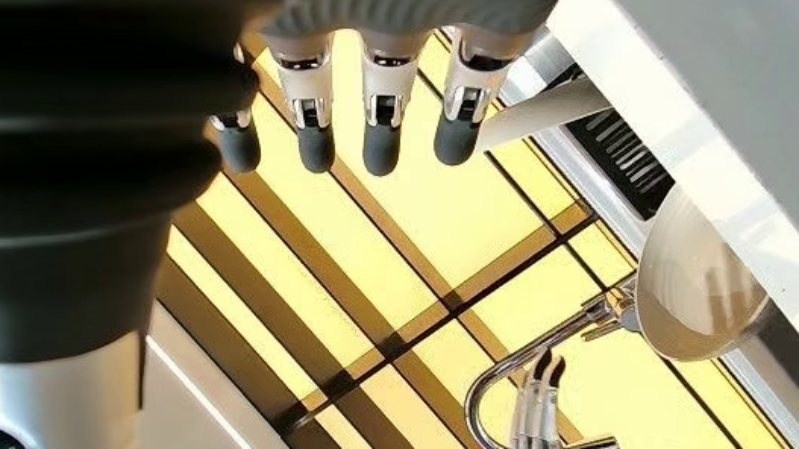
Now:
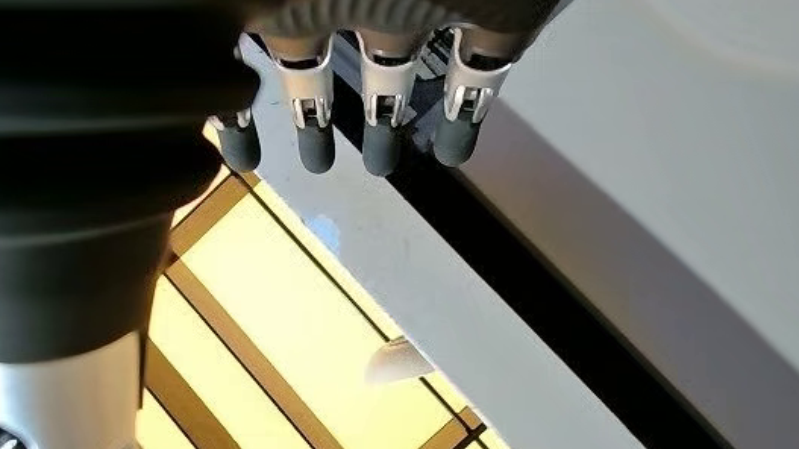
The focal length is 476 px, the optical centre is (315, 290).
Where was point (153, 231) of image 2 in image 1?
on the gripper
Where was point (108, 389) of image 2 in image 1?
on the gripper
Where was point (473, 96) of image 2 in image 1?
on the gripper
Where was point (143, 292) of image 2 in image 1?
on the gripper
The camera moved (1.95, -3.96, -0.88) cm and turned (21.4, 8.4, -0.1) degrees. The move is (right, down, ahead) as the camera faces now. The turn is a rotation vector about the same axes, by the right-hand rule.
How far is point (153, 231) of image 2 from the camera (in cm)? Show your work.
In image 1: it moves with the camera, so can't triangulate
Depth by eye ~ 6.1 cm
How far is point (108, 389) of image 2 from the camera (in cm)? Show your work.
In image 1: it moves with the camera, so can't triangulate
Depth by eye ~ 6.9 cm
